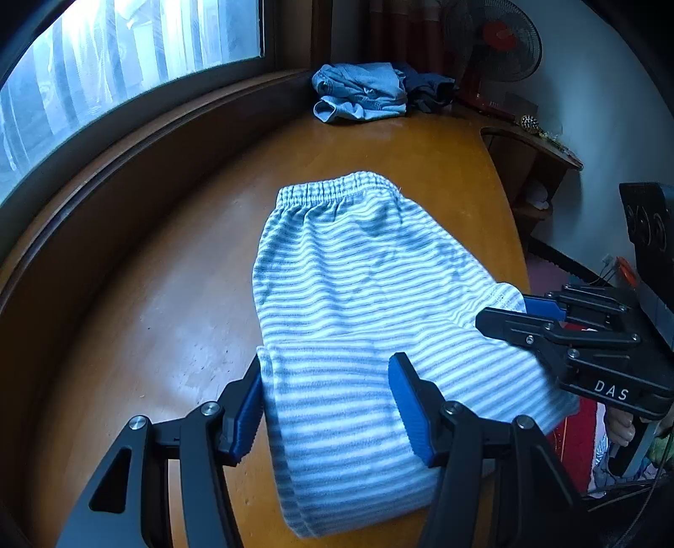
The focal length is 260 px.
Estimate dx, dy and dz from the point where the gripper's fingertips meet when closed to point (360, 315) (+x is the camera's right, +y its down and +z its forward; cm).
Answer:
(2.2, -1.0, 7.4)

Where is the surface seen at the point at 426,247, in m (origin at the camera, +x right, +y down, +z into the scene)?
(0.093, -0.036, 0.244)

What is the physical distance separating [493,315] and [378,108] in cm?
56.7

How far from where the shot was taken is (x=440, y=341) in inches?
6.42

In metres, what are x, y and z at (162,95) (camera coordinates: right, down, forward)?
(-0.261, -0.289, 0.252)

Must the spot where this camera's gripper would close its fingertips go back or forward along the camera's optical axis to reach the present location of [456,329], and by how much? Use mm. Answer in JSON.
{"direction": "forward", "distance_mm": 43}

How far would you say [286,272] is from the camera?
0.23m

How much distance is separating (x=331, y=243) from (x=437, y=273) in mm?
105

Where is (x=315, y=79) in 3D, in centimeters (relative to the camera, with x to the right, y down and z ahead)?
(-4.1, -47.2, 46.3)

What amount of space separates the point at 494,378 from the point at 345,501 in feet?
0.37

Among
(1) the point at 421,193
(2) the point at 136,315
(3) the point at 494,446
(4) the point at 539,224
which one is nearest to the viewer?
(3) the point at 494,446

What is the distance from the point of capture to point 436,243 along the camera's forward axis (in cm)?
24.1

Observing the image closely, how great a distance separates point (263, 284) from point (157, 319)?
11.2cm

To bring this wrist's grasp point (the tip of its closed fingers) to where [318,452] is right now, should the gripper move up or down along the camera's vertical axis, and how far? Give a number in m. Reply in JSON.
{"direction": "down", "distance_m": 0.040}

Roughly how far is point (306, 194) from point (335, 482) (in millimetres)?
253

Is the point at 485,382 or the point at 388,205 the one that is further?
the point at 388,205

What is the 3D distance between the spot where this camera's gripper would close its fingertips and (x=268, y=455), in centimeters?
10.0

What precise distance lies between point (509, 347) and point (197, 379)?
234 millimetres

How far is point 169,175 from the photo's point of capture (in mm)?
259

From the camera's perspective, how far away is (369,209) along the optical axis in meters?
0.25

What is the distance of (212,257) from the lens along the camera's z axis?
0.25 metres

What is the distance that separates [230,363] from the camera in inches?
7.36

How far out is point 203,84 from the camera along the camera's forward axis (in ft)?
1.03

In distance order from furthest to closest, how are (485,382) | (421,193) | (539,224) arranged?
(539,224)
(421,193)
(485,382)

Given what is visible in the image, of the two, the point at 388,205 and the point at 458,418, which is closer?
the point at 458,418

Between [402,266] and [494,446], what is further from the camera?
[402,266]

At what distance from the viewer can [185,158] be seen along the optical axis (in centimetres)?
27.4
